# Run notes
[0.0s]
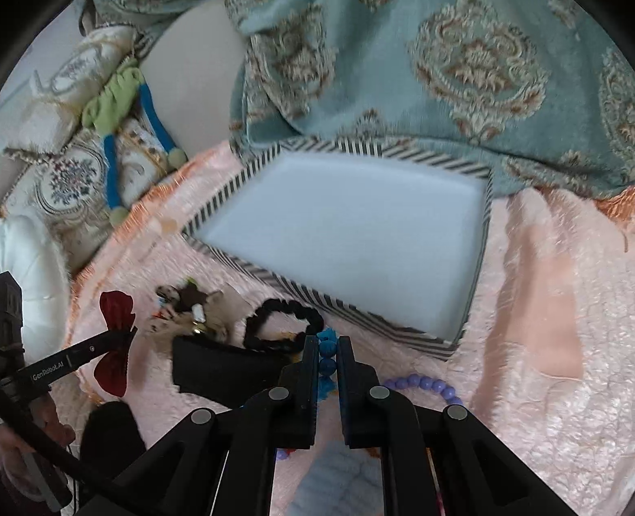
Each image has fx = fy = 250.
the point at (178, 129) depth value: 64.2 cm.
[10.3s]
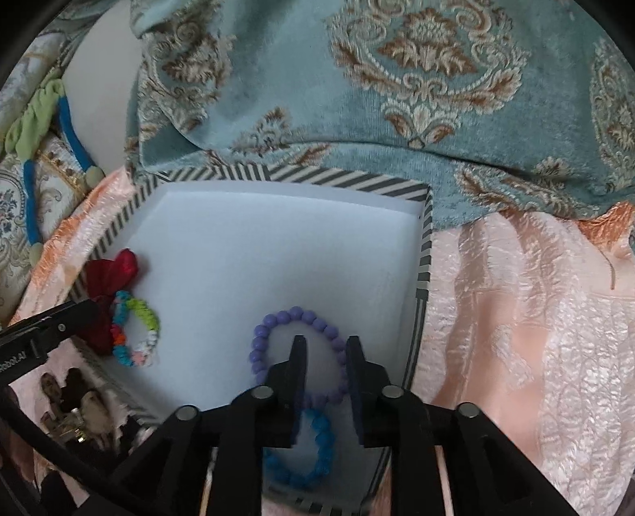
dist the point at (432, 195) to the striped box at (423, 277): 6.9 cm.
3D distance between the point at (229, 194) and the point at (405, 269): 19.8 cm.
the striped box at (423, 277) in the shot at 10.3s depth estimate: 14.1 cm.
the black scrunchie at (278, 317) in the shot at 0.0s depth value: 21.5 cm.
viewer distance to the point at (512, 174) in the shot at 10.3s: 20.3 cm.
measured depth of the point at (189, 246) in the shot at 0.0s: 31.7 cm.
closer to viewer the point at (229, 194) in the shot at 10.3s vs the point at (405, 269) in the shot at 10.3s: The point at (405, 269) in the shot at 10.3s.
